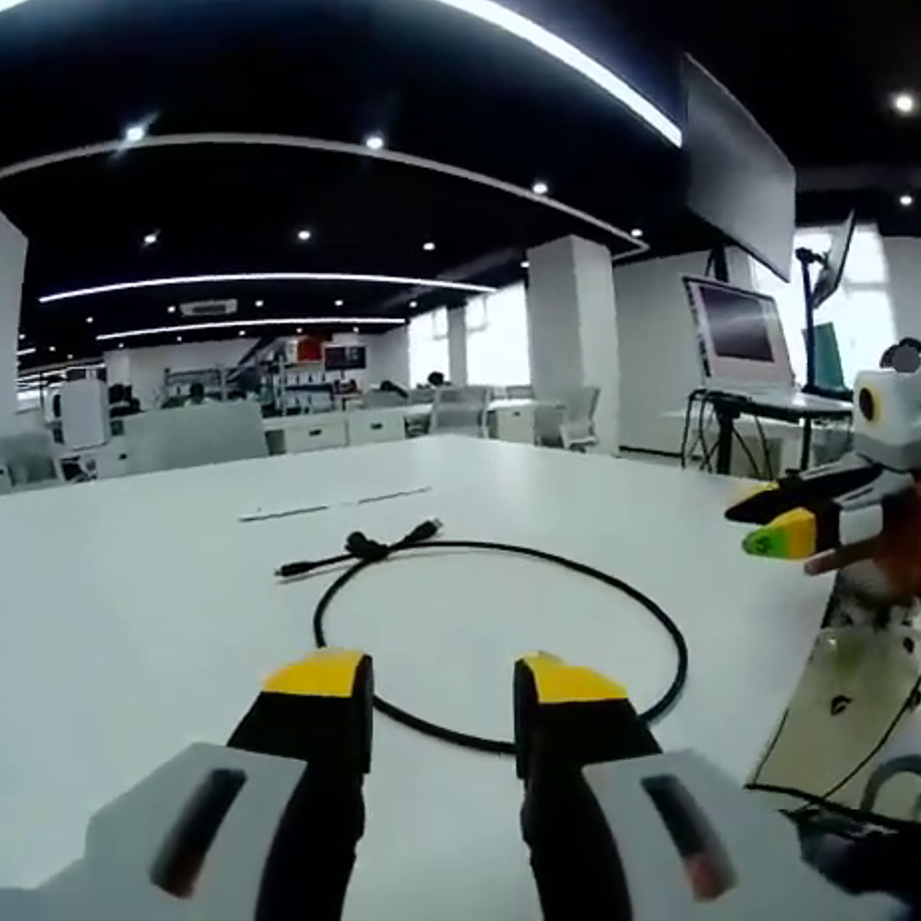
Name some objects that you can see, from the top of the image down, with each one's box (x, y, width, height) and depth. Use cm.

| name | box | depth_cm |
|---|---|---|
| computer monitor | [682, 275, 111, 114] | 69.3 |
| office chair | [429, 387, 63, 52] | 290.2 |
| office chair | [560, 387, 40, 66] | 365.6 |
| office chair | [126, 401, 143, 73] | 109.5 |
| white cabinet | [488, 401, 48, 44] | 326.4 |
| white cabinet | [347, 411, 60, 34] | 267.5 |
| white cabinet | [283, 413, 64, 42] | 252.5 |

